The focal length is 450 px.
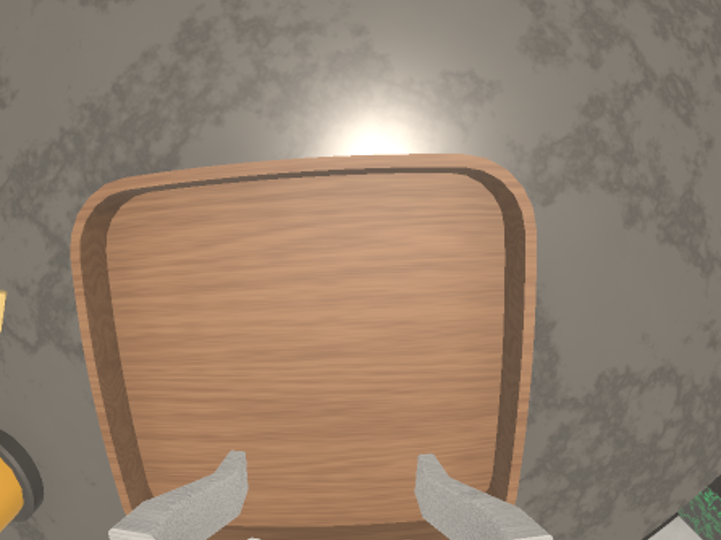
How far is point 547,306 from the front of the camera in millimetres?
283

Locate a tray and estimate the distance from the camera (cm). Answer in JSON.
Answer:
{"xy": [312, 337], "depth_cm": 27.5}

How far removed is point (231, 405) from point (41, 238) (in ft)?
0.595

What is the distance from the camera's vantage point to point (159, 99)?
0.840ft

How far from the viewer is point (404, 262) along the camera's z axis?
27.2cm

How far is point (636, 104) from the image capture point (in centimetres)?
26.9

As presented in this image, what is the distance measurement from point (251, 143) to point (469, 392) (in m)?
0.211

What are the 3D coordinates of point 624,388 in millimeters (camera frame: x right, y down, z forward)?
(202, 86, 294)

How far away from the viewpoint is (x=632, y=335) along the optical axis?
0.289 metres

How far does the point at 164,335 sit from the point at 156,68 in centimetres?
17.6

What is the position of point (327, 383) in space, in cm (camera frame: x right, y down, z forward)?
(-2.1, 7.2, 28.0)

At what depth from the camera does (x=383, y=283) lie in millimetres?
273

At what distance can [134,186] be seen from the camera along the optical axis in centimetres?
22.7

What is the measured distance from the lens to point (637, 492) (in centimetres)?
30.8
